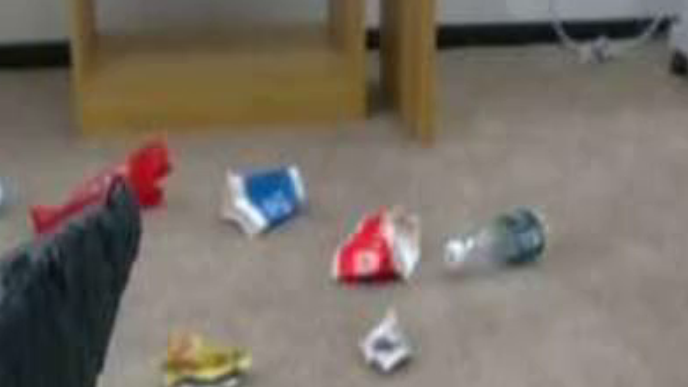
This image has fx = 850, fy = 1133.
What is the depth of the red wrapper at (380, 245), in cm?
125.8
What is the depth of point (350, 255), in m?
1.216
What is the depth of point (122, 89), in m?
1.668
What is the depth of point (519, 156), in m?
1.648
